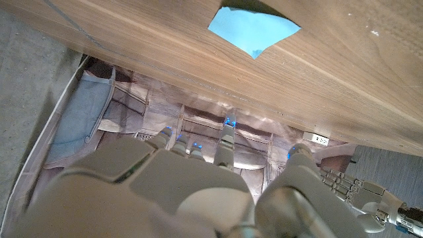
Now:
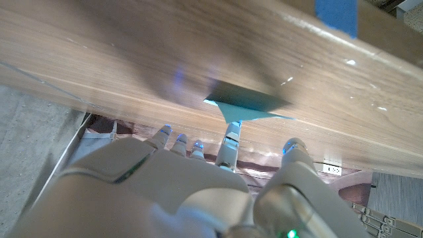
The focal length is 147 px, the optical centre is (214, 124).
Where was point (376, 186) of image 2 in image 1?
[356, 161]
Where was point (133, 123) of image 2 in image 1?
[132, 72]
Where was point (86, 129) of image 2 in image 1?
[85, 71]
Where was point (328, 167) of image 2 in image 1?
[317, 137]
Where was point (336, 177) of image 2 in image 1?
[322, 147]
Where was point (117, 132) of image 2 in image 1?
[116, 79]
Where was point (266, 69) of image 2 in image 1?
out of view
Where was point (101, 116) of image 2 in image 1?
[99, 59]
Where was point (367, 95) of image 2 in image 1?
[363, 10]
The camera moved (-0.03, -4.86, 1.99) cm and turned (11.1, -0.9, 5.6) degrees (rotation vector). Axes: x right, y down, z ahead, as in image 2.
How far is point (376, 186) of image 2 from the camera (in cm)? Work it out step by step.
Same point in image 1: (356, 161)
Lens distortion: small, but non-square pixels can throw off triangulation
Depth by eye ≈ 148.0 cm
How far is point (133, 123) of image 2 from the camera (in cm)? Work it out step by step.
Same point in image 1: (132, 72)
Lens distortion: small, but non-square pixels can throw off triangulation
Depth by eye ≈ 71.0 cm
